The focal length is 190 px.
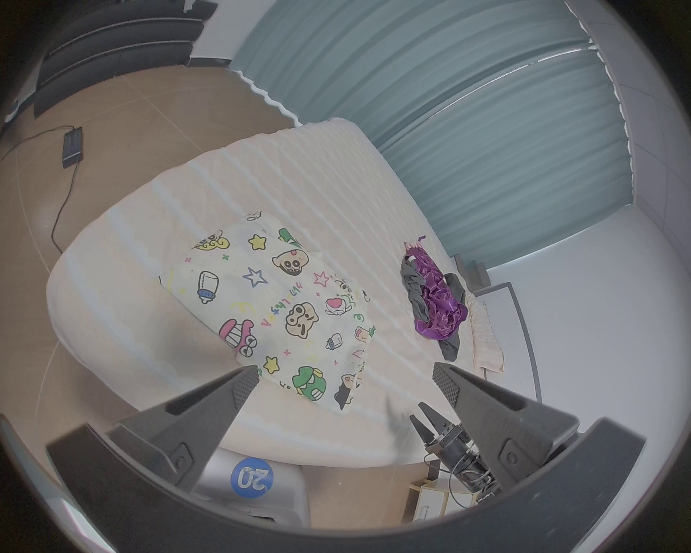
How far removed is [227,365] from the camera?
178 millimetres

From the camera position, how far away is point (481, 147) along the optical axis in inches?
41.58

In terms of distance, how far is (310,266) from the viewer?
0.27 metres

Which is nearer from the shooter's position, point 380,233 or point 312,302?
point 312,302

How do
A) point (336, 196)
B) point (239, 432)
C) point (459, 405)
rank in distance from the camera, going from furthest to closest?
point (336, 196)
point (239, 432)
point (459, 405)

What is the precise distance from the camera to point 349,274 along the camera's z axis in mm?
411

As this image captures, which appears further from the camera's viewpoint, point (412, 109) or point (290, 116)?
point (290, 116)

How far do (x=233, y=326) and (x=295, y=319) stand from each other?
7.7 centimetres

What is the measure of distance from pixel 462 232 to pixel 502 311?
87.2cm

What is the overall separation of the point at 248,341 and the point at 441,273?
2.287 feet

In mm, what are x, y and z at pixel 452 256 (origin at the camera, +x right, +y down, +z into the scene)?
(1220, -235, 1947)

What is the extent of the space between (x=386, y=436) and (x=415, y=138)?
5.591 feet

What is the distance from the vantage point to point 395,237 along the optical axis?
0.69 m

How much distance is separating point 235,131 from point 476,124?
164.4 centimetres

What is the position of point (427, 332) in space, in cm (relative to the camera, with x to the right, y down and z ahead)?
(27.0, 18.3, 56.6)

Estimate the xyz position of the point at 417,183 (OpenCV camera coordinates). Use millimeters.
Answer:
(628, -809, 1455)

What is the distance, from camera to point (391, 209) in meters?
0.79

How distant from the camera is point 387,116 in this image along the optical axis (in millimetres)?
1135

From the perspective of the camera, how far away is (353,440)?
25.3cm

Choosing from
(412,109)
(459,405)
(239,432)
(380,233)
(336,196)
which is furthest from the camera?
(412,109)

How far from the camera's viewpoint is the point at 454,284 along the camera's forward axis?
684 millimetres

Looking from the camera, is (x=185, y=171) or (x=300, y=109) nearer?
(x=185, y=171)

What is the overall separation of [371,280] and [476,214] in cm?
166.3
